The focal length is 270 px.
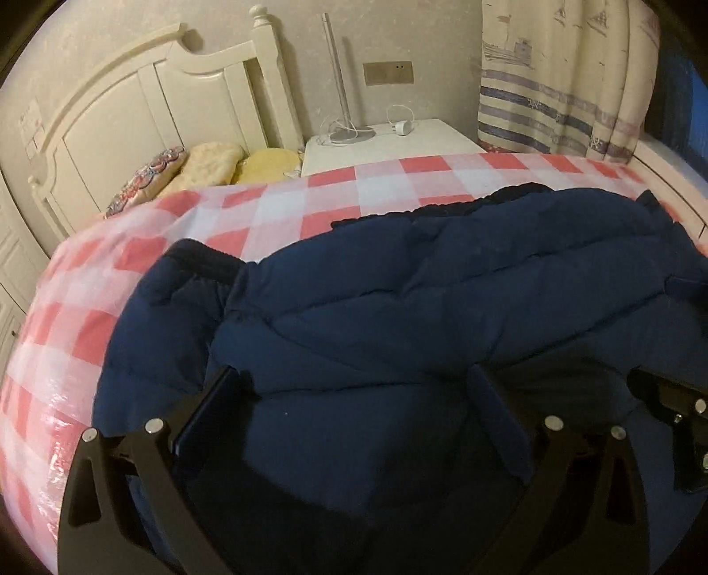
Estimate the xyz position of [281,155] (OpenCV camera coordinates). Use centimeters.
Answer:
(-23.1, -44.3, 78.8)

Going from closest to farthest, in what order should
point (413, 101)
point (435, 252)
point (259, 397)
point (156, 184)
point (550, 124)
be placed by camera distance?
point (259, 397)
point (435, 252)
point (550, 124)
point (156, 184)
point (413, 101)

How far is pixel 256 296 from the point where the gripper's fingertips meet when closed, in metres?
0.06

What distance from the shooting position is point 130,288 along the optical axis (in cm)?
21.4

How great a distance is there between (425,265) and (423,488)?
0.317ft

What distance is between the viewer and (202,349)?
122 millimetres

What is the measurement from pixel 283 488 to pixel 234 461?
0.02 metres

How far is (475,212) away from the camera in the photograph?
14.6 centimetres

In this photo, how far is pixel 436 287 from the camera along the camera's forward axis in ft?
0.39

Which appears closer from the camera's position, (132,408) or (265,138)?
(132,408)

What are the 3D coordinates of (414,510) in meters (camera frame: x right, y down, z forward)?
(0.021, 0.074, 0.069)

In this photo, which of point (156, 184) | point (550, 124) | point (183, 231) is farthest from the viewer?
point (156, 184)

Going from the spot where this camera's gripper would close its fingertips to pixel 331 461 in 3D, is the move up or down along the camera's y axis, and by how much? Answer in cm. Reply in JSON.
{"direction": "down", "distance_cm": 2.5}

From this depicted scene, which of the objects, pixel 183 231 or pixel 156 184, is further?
pixel 156 184

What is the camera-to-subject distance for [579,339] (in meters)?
0.09

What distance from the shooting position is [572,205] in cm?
12.5

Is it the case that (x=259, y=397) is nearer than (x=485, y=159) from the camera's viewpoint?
Yes

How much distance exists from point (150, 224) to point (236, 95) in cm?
73.1

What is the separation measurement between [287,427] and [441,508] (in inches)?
2.57

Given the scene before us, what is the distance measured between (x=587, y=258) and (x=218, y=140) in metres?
1.08

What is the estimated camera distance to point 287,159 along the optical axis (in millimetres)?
770

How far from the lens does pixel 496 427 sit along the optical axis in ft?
0.26

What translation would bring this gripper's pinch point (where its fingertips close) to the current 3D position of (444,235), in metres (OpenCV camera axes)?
(0.049, -0.064, 0.006)

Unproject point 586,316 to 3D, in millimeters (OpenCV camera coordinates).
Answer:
(111, 11, 95)

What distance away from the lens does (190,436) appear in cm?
6.6

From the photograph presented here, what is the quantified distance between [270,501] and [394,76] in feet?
3.56

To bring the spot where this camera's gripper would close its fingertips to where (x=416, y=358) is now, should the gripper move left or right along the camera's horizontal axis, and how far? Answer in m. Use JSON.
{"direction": "right", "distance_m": 0.025}
